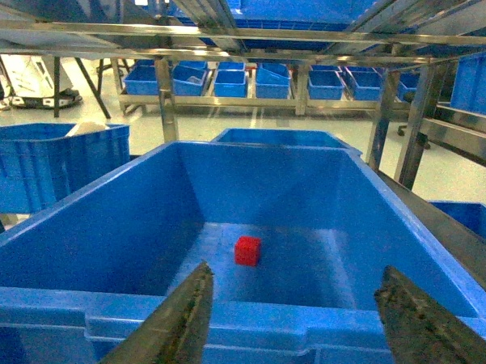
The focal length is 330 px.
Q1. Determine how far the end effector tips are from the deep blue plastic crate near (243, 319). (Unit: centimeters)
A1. 8.7 cm from the fingertips.

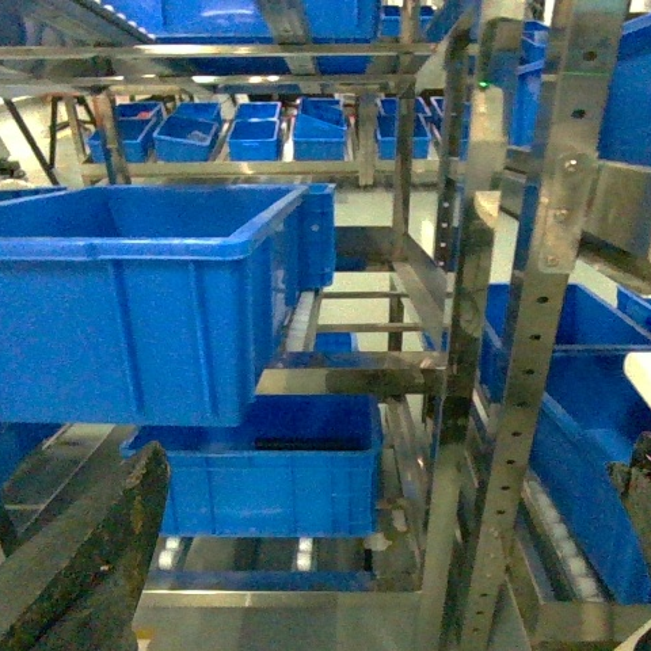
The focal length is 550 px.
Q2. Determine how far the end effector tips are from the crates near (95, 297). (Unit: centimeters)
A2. 41.5 cm from the fingertips.

